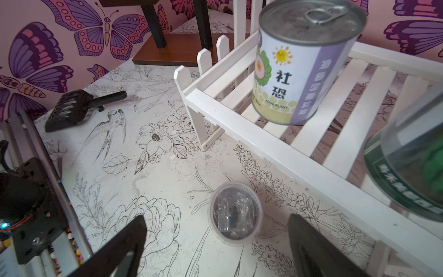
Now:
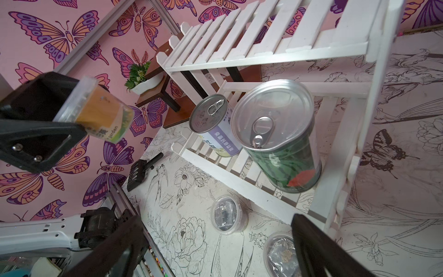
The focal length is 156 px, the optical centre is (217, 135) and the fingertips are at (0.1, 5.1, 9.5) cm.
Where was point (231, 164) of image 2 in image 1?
[289, 137]
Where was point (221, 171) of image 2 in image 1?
[275, 144]
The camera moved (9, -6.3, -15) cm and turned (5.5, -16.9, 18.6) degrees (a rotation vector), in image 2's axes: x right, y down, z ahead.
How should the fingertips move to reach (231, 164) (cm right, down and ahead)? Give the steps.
Match in image 1: (289, 137)
Lens distortion: small
Without the rotation = (289, 137) rotated by (-5.5, 16.9, -18.6) degrees = (353, 117)
Shift in x = 353 - 231 = 122 px
Pixels from centre = 353 - 217 = 136 px
Depth = (focal length * move right - pixels from centre * move ahead) / shift = (156 * 9 - 136 * (-15)) / 122 = (1404 - (-2040)) / 122 = 3444 / 122 = 28.2 cm
Right of the camera ≈ 2.5 cm
Down from the camera ≈ 4.8 cm
Offset = (right, down, depth) - fingertips = (2.5, 4.8, 28.2) - (0.1, 5.1, 9.5) = (2.4, -0.3, 18.7) cm
If I closed now, would that point be between the fingertips? no
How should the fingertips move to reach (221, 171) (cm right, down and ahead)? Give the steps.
Match in image 1: (275, 144)
Lens distortion: small
Without the rotation = (275, 144) rotated by (-5.5, 16.9, -18.6) degrees = (338, 131)
Shift in x = 338 - 221 = 117 px
Pixels from centre = 338 - 217 = 121 px
Depth = (focal length * move right - pixels from centre * move ahead) / shift = (156 * 9 - 121 * (-15)) / 117 = (1404 - (-1815)) / 117 = 3219 / 117 = 27.5 cm
Right of the camera ≈ 0.7 cm
Down from the camera ≈ 5.9 cm
Offset = (right, down, depth) - fingertips = (0.7, 5.9, 27.5) - (0.1, 5.1, 9.5) = (0.6, 0.8, 18.0) cm
If I closed now, would that point be between the fingertips? no
